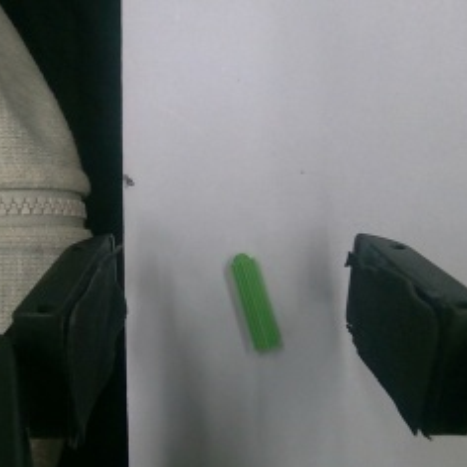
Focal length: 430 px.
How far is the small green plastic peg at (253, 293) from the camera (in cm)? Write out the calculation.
Physical span ≈ 2.6 cm
Edge pixels: (241, 253), (269, 348)
Span in pixels = sqrt((269 - 241)^2 + (348 - 253)^2) = 99 px
Distance from the camera = focal length * physical span / span in pixels = 430 * 2.6 / 99 = 11.3 cm
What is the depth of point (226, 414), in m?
0.118
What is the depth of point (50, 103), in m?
0.170
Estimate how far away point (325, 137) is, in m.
0.118
